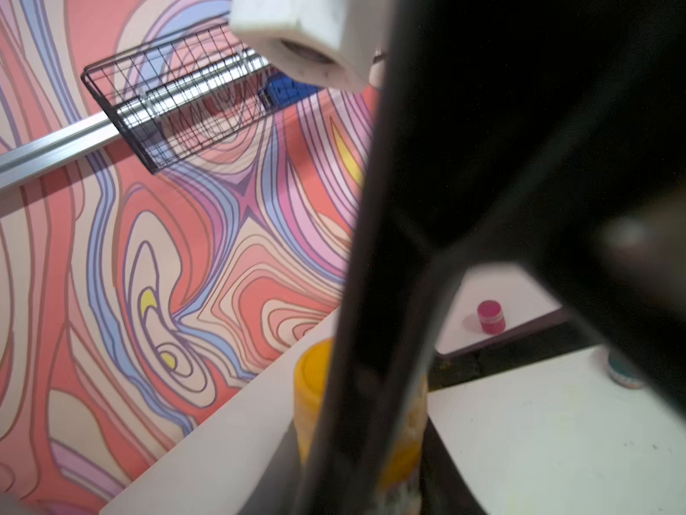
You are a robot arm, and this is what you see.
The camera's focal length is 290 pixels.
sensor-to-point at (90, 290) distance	45 cm
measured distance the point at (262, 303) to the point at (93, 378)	27 cm
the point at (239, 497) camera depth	40 cm
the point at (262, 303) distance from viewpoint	57 cm
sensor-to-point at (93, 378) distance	47 cm
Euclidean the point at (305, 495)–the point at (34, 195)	55 cm
